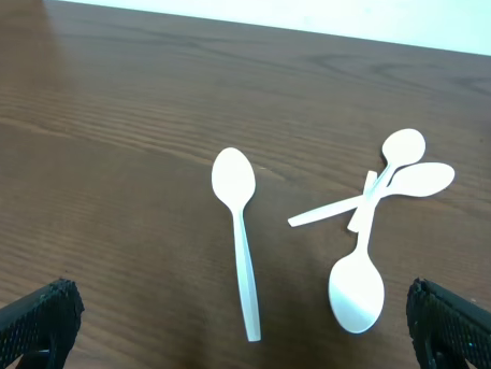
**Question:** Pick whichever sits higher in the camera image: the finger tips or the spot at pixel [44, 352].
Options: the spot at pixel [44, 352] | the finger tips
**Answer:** the finger tips

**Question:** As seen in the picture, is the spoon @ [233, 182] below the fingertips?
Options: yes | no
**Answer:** no

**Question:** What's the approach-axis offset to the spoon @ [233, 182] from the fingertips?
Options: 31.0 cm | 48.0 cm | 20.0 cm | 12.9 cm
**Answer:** 20.0 cm

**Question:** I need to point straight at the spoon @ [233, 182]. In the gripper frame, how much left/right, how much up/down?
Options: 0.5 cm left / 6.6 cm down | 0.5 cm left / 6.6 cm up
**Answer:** 0.5 cm left / 6.6 cm down

